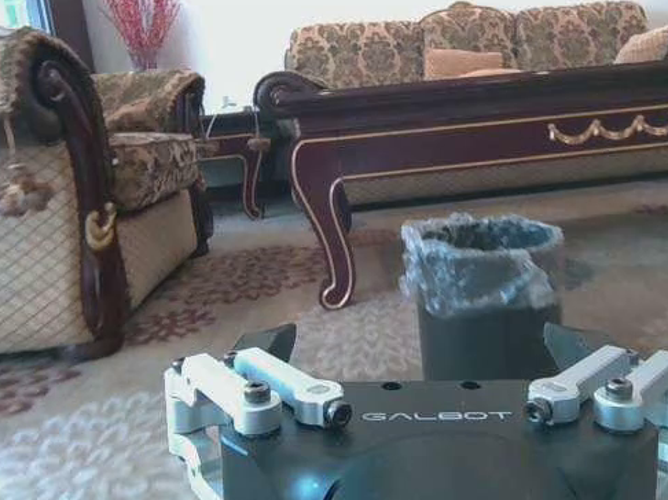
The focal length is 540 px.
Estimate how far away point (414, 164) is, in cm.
126.8
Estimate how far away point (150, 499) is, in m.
0.687
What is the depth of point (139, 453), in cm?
78.7
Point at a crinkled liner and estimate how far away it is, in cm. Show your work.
Position in the image: (469, 265)
Opposite edges: (406, 265), (561, 265)
Size in the image = 561 − 406 = 155 px
Physical size ≈ 21.1 cm
Distance = focal length × physical size / size in the image = 540 × 21.1 / 155 = 73.5 cm
